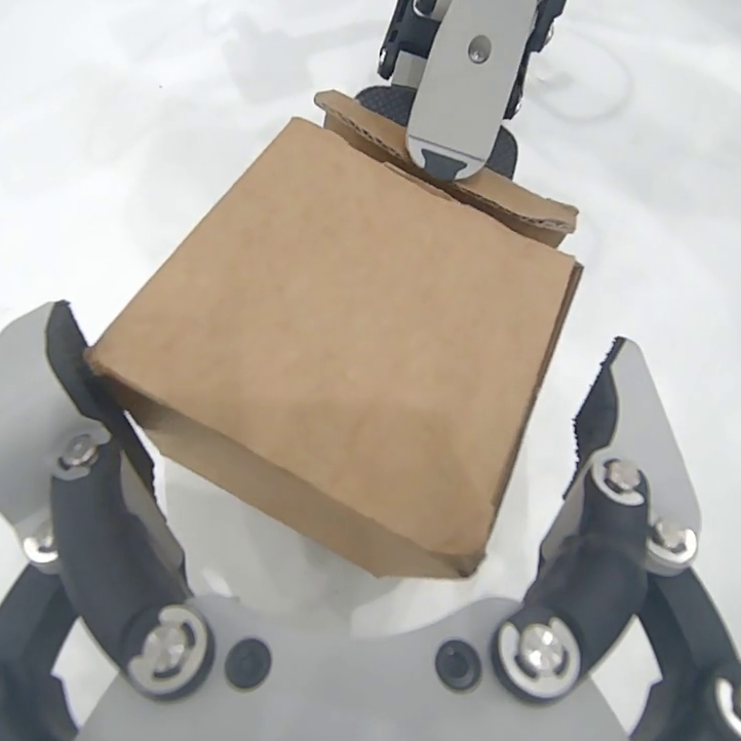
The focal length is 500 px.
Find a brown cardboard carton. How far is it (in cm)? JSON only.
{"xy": [341, 349], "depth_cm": 10.3}
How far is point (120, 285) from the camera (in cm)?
18.8
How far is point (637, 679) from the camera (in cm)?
15.4
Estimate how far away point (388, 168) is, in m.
0.123
